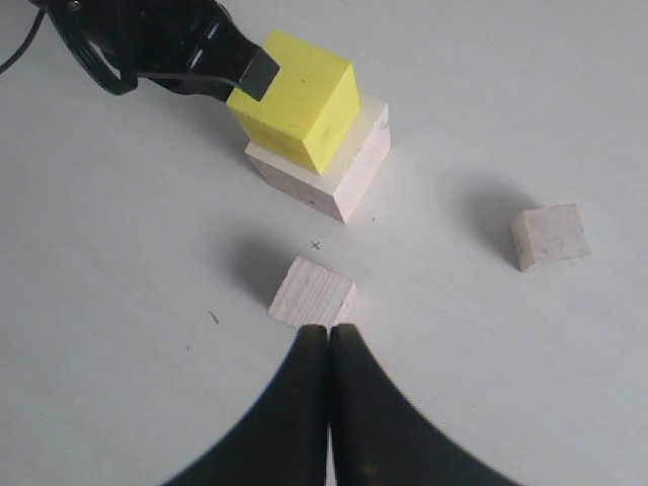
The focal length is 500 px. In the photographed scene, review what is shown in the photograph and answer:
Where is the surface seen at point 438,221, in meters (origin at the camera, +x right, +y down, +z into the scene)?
(0.098, -0.002, 0.418)

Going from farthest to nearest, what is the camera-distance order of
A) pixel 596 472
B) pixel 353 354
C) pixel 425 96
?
pixel 425 96 > pixel 596 472 > pixel 353 354

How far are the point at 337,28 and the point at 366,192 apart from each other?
0.170m

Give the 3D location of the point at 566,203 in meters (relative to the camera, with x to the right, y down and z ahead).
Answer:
(0.196, -0.017, 0.404)

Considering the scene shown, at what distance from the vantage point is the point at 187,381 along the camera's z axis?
0.418 m

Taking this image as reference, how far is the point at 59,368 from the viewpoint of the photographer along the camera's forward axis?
439 mm

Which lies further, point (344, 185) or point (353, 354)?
point (344, 185)

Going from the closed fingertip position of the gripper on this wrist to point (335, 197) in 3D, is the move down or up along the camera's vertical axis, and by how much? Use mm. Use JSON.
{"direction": "up", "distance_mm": 52}

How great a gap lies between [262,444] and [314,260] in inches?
14.07

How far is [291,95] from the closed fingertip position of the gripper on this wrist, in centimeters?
22.1

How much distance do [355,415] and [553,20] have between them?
47.2 cm

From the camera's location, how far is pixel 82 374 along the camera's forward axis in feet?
1.426

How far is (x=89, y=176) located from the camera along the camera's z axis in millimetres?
486

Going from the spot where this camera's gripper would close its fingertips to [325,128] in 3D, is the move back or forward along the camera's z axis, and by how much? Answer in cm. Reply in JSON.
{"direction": "forward", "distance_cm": 19.8}

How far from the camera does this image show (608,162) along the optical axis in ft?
1.336

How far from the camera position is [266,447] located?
0.224ft

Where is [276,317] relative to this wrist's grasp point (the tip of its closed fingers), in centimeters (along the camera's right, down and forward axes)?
(-3.5, 3.5, 24.8)

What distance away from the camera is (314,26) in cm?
48.8

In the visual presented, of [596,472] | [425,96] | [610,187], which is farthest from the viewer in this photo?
[425,96]

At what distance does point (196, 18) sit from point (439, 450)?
0.248 metres

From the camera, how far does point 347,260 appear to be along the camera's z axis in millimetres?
422

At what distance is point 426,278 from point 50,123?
0.403 meters

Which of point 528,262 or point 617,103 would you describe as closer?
point 528,262

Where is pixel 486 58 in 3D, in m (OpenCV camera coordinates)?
(0.147, -0.148, 0.450)

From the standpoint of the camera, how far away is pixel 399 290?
40.8 cm

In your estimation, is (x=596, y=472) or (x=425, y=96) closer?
(x=596, y=472)

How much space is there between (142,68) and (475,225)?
277 millimetres
